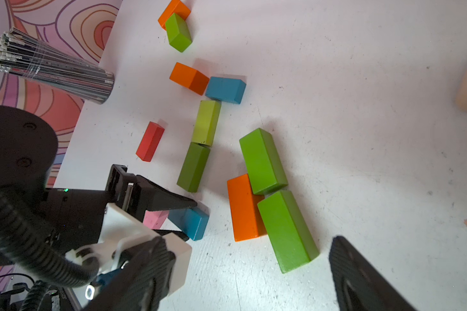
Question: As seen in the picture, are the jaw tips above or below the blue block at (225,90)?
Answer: below

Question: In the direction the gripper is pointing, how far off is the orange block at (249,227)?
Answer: ~8.8 centimetres

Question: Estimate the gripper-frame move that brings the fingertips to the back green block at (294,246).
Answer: 3.7 centimetres to the right, then 8.6 centimetres down, then 6.3 centimetres forward

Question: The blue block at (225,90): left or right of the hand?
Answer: left

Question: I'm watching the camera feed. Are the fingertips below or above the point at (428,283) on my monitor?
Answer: above

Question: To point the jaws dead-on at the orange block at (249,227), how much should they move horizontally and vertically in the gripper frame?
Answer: 0.3 centimetres to the left, then 9.5 centimetres down

